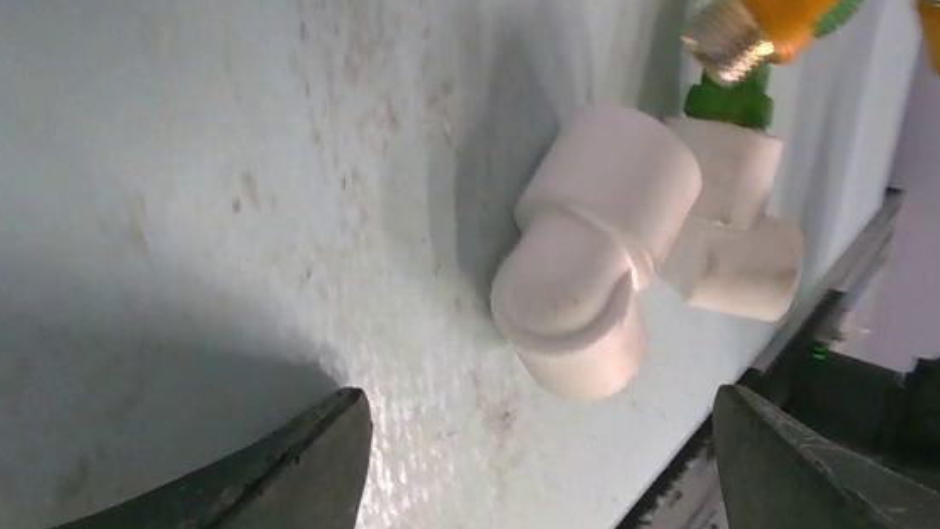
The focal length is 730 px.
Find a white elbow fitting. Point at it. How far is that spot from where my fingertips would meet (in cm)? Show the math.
Where the fingertips would meet: pixel (536, 400), depth ≈ 14.9 cm
White elbow fitting: pixel (600, 211), depth ≈ 15.9 cm
Forward = object depth - fingertip depth = 15.9 - 14.9 = 1.0 cm
Right of the fingertips ≈ 1.4 cm
Down from the fingertips ≈ -4.0 cm
Straight-line distance = √(forward² + right² + down²) = √(1.0² + 1.4² + (-4.0)²) = 4.4 cm
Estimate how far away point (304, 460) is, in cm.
11.1
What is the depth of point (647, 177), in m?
0.163
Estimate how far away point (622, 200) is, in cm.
16.1
